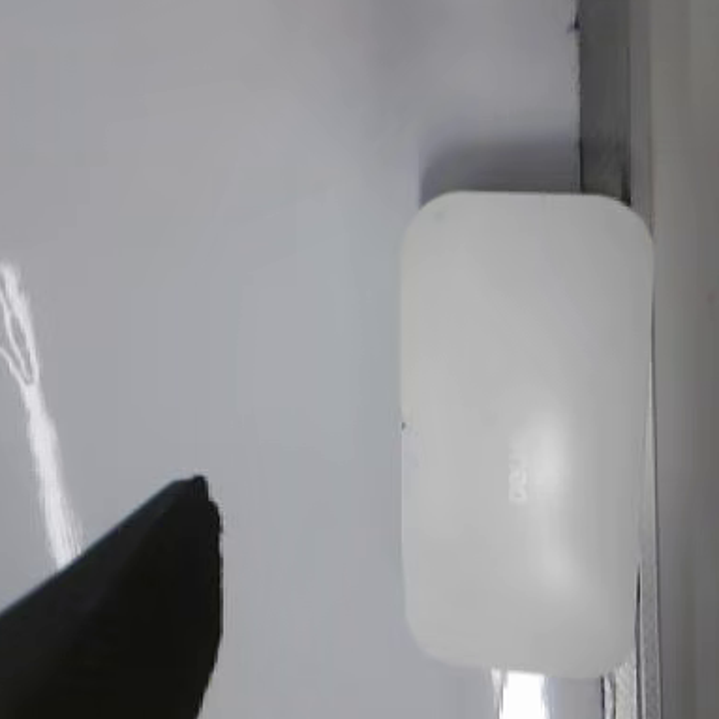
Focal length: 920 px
Width of the eraser at 526,436 please. I need it in centimetres. around 6.5 cm
Before I go further, how long is the eraser at 526,436, in centimetres? around 13.2 cm
Where along the depth axis is the eraser at 526,436, counting from the camera, in centimetres? around 24.2 cm
